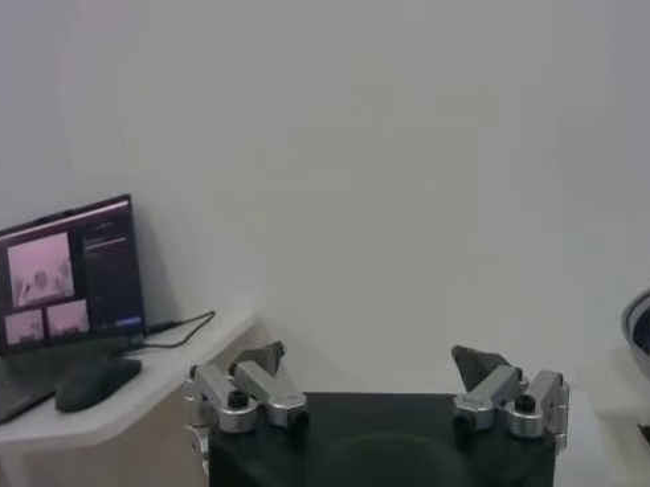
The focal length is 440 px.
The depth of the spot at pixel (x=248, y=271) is 77.5 cm.
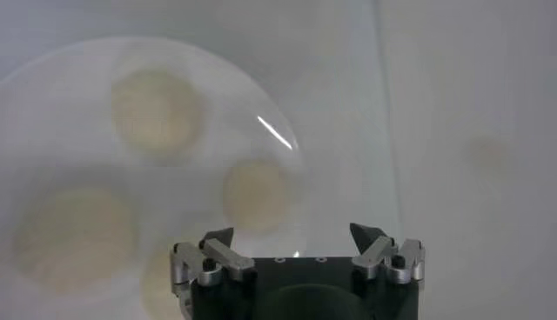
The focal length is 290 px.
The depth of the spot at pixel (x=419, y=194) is 46.9 cm.
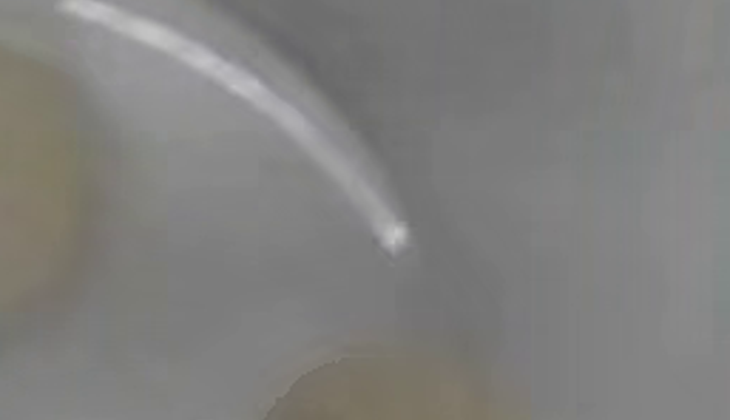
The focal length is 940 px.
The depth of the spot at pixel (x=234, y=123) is 29.2 cm.
